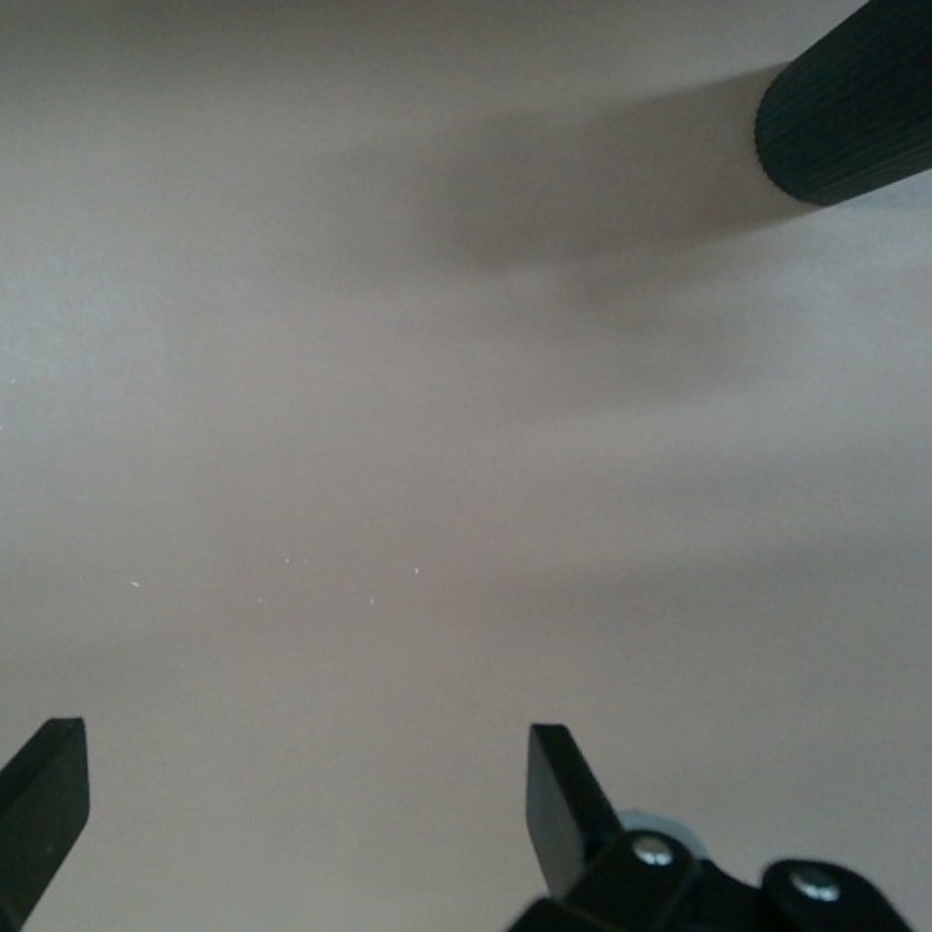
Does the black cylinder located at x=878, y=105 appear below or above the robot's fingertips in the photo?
Above

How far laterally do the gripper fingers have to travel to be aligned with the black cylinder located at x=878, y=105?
Right by 264 millimeters

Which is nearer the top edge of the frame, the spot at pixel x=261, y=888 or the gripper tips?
The gripper tips

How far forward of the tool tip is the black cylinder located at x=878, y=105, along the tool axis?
~223 millimeters

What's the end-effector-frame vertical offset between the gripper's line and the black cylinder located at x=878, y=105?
Up by 212 millimeters

